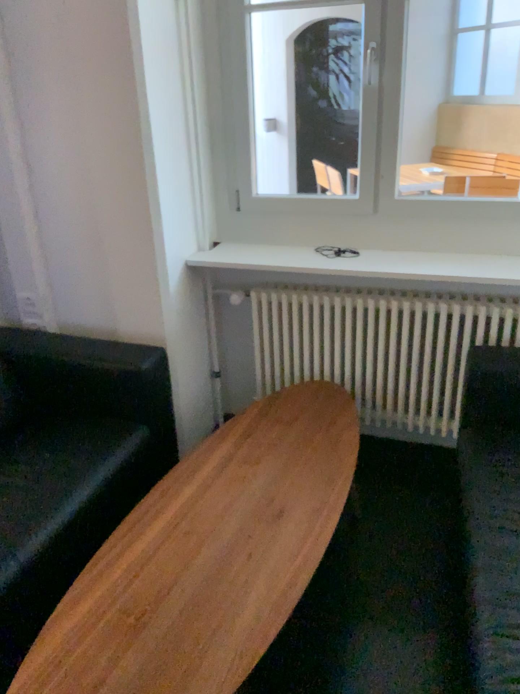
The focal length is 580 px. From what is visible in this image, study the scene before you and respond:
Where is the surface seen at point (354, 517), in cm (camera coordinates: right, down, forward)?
(37, 69, 224)

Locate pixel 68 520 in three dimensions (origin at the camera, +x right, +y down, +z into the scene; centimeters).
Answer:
(-56, 53, 171)

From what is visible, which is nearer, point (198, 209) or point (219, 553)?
point (219, 553)

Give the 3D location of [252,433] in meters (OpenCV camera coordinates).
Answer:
(-0.03, 0.34, 2.09)

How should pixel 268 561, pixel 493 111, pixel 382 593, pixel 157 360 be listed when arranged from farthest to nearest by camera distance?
pixel 493 111
pixel 157 360
pixel 382 593
pixel 268 561

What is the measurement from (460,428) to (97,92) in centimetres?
182

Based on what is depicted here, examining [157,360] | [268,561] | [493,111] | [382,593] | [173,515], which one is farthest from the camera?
[493,111]

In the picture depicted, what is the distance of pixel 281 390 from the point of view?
247 cm

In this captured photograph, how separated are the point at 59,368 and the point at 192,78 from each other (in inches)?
48.4

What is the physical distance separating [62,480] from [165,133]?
1271mm

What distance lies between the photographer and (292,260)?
91.1 inches

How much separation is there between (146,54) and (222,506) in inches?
59.4

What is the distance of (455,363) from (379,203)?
2.39 feet

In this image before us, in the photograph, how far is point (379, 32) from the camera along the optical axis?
2.14 meters

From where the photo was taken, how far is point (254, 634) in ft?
4.31

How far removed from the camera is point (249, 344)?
2689mm

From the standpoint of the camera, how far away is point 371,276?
2260 millimetres

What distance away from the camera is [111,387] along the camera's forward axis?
2113 mm

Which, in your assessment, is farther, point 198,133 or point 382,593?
point 198,133

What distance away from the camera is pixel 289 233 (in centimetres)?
259

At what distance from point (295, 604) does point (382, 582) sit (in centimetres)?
31

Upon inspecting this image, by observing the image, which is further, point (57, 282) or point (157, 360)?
point (57, 282)

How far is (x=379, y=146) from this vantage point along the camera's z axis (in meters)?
2.29
